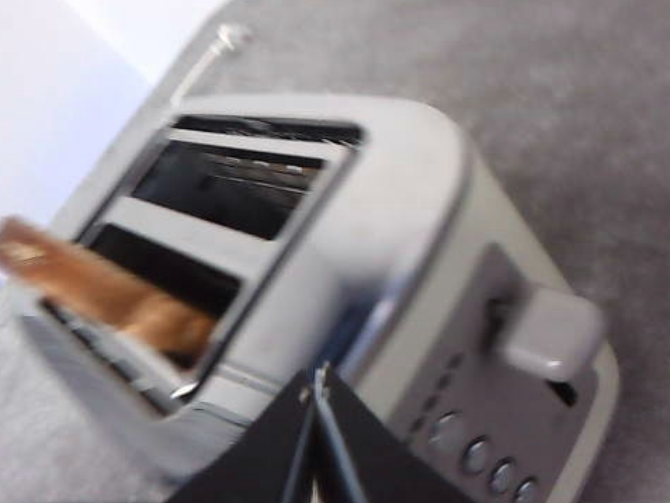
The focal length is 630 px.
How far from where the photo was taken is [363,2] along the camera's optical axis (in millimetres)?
702

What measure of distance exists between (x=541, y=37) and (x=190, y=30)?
2.347 feet

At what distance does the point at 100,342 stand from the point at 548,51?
379mm

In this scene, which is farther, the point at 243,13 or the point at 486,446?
the point at 243,13

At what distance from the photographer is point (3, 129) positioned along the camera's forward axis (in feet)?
3.887

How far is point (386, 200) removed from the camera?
19.6cm

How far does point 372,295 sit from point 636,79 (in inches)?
12.26

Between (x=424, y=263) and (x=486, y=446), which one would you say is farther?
(x=486, y=446)

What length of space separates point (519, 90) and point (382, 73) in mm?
162

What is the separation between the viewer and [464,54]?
0.533 m

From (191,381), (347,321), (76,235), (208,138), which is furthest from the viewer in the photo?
(76,235)

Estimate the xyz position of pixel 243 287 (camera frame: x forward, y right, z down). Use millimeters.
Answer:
(215, -31, 12)

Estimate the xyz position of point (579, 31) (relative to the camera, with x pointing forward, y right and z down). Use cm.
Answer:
(46.3, 17.4, -15.7)

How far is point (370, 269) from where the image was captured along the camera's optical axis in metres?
0.184

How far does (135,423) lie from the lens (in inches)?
8.19

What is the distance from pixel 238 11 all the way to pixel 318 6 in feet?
0.719

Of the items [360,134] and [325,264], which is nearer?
[325,264]

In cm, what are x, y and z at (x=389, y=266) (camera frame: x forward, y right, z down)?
(18.1, 1.6, 0.4)

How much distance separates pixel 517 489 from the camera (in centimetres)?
23.7

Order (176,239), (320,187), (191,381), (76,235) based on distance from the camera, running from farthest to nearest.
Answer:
(76,235) > (176,239) > (320,187) > (191,381)

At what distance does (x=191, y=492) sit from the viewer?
0.082 metres

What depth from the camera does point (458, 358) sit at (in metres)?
0.196

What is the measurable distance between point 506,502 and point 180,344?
132 millimetres
